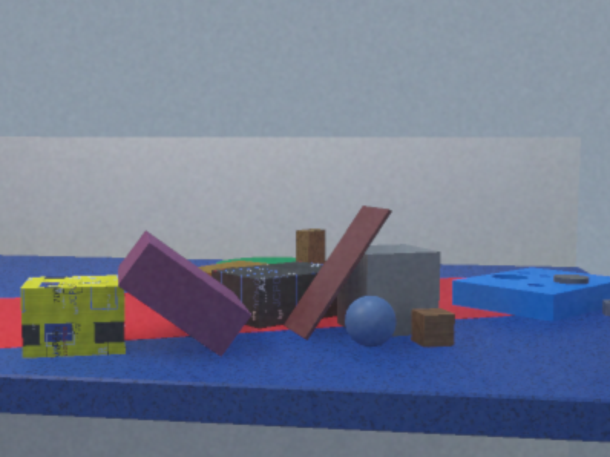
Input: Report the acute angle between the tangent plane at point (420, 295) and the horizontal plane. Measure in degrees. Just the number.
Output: 90
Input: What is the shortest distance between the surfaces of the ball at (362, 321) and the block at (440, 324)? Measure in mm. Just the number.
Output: 21
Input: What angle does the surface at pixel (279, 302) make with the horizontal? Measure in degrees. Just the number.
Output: 90
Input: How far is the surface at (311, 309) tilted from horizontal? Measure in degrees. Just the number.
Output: 55
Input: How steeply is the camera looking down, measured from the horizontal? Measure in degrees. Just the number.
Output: 5
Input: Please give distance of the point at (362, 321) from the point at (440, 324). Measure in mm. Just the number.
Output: 70
